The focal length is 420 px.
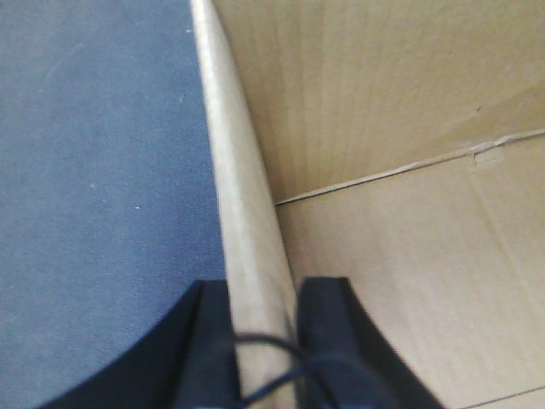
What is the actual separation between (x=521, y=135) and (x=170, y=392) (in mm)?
331

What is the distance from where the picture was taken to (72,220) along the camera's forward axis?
1.298ft

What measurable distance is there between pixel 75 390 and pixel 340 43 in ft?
0.470

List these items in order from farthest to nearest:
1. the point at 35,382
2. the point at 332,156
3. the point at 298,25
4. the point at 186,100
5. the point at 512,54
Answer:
the point at 186,100 > the point at 35,382 > the point at 332,156 > the point at 512,54 > the point at 298,25

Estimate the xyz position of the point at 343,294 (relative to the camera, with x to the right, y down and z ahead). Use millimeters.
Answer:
(18, 24, 94)

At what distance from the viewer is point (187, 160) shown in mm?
401

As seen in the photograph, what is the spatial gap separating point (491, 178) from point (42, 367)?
387 millimetres

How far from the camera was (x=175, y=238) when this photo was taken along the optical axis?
375 mm

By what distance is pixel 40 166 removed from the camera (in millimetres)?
422

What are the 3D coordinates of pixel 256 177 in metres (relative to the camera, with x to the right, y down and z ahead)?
(-0.002, -0.003, 0.135)

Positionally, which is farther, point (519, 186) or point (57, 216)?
point (57, 216)

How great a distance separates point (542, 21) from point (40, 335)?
0.409 metres

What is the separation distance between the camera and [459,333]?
0.275 metres

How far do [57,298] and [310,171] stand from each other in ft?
0.833

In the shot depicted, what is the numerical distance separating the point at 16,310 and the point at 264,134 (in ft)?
0.991

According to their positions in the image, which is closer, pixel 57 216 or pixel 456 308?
pixel 456 308

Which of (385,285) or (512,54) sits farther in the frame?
(385,285)

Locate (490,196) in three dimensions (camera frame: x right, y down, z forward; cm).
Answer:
(16.5, 0.8, 30.6)

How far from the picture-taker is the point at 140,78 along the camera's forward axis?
443mm

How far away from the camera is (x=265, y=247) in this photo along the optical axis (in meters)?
0.102

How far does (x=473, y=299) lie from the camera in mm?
282

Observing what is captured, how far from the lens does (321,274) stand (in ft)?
0.958

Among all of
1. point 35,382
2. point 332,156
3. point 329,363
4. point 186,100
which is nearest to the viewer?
point 329,363
